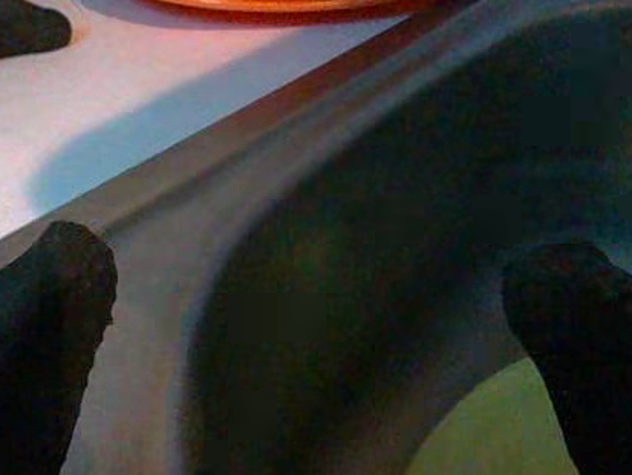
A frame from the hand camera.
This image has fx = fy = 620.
estimated 3D distance, the spot at pixel (192, 371) to the spot at pixel (566, 343) ... 3.0 inches.
the spot at pixel (270, 129) or the spot at pixel (566, 343) in front ... The spot at pixel (566, 343).
viewer distance to the spot at pixel (225, 19) ... 10.6 inches.
the spot at pixel (192, 371) z-depth ... 5.2 inches.
closer: the spot at pixel (117, 396) or the spot at pixel (83, 111) ... The spot at pixel (117, 396).
the spot at pixel (270, 129) → the spot at pixel (225, 19) length ... 3.8 inches.
the spot at pixel (574, 356) depth ... 3.5 inches.
